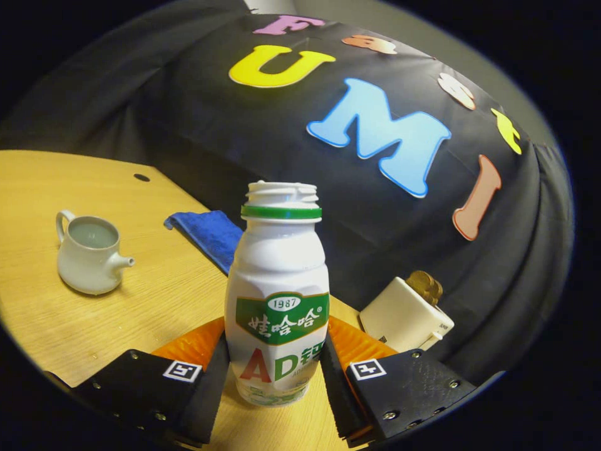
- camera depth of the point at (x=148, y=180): 48.0 cm.
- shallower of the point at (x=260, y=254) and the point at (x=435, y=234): The point at (x=260, y=254).
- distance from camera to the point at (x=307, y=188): 8.4 cm.
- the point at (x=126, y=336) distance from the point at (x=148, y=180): 56.0 cm.
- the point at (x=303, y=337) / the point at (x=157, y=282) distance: 23.6 cm.
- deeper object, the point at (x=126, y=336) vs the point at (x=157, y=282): The point at (x=157, y=282).
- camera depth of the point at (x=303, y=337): 8.2 cm.
